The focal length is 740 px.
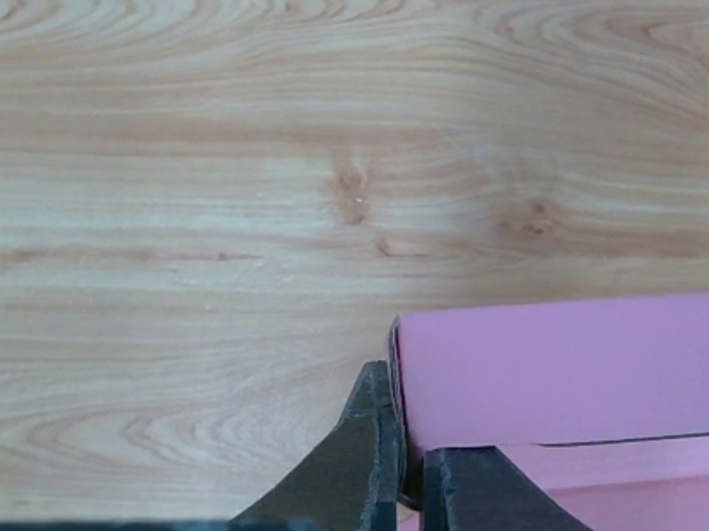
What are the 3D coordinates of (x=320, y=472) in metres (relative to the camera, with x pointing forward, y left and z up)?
(0.092, 0.004, -0.026)

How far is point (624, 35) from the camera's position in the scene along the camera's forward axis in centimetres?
36.8

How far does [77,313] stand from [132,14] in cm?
14.8

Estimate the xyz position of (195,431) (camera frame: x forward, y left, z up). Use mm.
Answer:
(347, 73, -77)

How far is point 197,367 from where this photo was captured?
1.151ft

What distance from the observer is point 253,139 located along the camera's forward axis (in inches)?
14.39

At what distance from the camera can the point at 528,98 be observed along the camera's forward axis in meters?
0.365

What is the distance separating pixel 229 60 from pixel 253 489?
0.206m

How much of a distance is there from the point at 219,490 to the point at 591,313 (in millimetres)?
273

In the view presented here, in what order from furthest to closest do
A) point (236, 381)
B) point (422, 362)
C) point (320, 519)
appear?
point (236, 381), point (422, 362), point (320, 519)

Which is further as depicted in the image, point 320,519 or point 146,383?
point 146,383

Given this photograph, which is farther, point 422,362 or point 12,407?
point 12,407

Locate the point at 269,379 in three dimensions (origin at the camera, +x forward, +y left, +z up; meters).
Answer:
(0.349, 0.039, -0.054)

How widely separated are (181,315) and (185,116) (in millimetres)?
96

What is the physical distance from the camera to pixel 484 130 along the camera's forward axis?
14.30 inches

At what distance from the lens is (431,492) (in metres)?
0.085

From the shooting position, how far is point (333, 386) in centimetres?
34.8

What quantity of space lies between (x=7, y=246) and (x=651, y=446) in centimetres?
30.5

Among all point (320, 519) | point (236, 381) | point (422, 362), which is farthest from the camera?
point (236, 381)

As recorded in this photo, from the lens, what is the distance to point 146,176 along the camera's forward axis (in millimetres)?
364

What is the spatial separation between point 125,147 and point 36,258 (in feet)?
0.219

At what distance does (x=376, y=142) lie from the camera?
1.193ft
